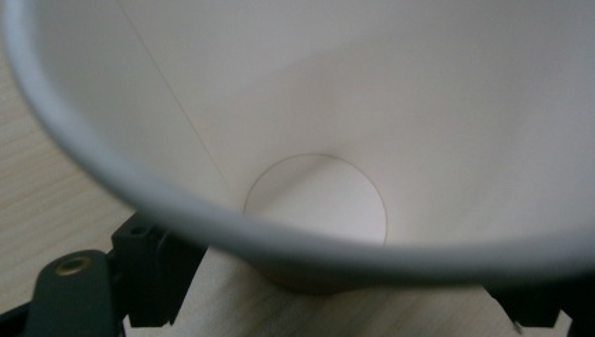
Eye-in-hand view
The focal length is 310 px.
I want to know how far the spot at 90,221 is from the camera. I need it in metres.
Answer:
0.135 metres
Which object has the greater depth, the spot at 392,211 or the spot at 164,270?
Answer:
The spot at 392,211
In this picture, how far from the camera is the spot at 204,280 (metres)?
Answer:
0.124 metres
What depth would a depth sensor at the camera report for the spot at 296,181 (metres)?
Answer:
0.134 metres
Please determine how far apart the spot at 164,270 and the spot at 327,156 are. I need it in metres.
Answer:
0.087 metres
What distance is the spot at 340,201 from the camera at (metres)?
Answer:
0.131 metres
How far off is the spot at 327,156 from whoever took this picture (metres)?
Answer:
0.138 metres
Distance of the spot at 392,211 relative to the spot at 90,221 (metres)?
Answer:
0.131 metres
